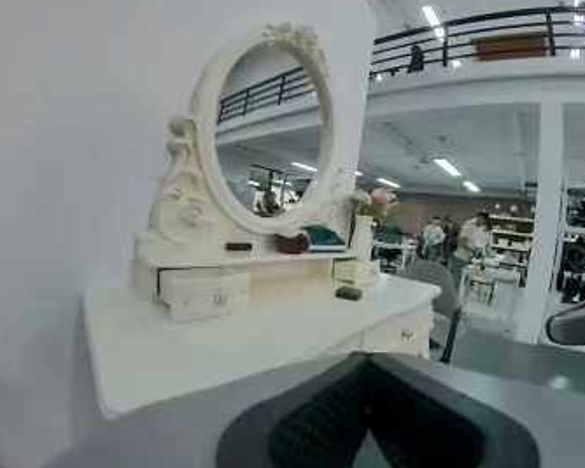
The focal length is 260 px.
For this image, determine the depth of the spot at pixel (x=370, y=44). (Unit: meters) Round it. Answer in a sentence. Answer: The z-distance from the camera to the spot at pixel (x=370, y=44) is 1.10 meters.
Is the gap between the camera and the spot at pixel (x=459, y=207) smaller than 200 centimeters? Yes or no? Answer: No.
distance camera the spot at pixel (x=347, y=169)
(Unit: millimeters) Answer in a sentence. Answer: The spot at pixel (x=347, y=169) is at a depth of 1075 millimeters.
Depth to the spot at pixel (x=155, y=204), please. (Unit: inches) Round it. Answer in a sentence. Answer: The z-distance from the camera to the spot at pixel (x=155, y=204) is 26 inches.
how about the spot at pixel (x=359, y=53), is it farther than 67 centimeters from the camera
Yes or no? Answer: Yes.
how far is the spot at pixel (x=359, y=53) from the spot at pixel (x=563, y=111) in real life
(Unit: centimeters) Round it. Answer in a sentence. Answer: A string stretched from the spot at pixel (x=563, y=111) to the spot at pixel (x=359, y=53) would measure 229 centimeters.
